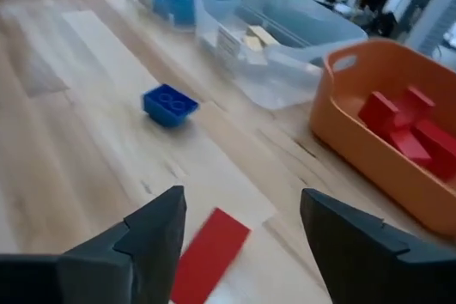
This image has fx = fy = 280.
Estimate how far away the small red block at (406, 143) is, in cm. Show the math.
Actual size ≈ 4.4 cm
Edge pixels: (394, 131), (427, 164)
Size in the image = √((427 − 394)² + (164 − 131)²) = 47 px
Distance from the camera = focal length × actual size ÷ size in the image = 280 × 4.4 ÷ 47 = 26.2 cm
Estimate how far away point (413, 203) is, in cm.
24.5
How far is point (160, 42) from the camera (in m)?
0.40
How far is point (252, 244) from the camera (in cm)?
21.3
